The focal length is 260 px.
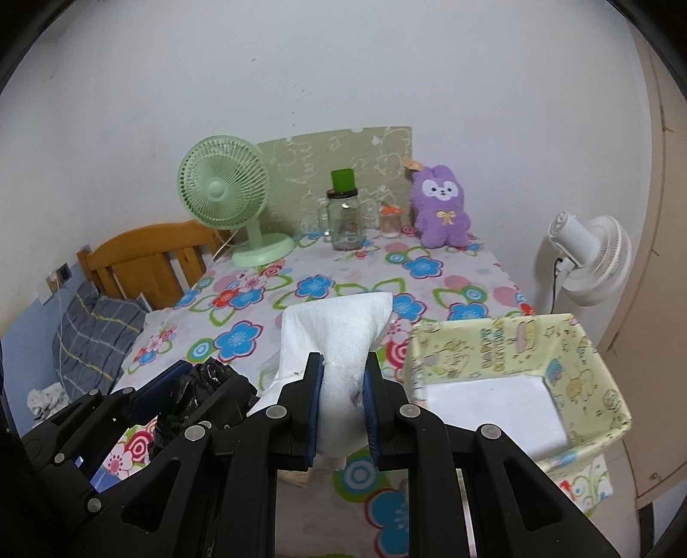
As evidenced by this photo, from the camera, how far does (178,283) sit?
2.906 feet

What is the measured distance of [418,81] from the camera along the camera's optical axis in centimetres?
48.1

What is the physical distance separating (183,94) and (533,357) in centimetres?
99.2

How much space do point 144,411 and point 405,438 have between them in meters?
0.129

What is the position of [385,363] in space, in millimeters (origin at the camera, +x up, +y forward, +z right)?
(-89, 328, 56)

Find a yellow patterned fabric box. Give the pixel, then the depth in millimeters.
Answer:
(515, 365), 244 millimeters

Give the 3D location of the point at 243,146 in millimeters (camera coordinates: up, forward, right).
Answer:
(288, 433, -190)

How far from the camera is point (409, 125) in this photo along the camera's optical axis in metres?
0.557

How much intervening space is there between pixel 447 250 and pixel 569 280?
425mm

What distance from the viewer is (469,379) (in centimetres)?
26.1

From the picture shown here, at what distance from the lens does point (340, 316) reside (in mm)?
133

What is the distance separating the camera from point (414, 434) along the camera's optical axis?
0.226 feet

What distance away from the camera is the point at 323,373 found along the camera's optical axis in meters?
0.115

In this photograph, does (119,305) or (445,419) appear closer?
(445,419)

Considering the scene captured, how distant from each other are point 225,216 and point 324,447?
1.737 ft

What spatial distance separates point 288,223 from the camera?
0.740 meters

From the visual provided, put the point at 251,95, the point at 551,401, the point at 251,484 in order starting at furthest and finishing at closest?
the point at 251,95, the point at 551,401, the point at 251,484

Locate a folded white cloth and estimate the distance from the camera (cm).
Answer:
[339,326], 13.1 cm

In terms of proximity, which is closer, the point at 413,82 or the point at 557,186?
the point at 413,82

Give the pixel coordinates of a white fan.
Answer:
(588, 258)
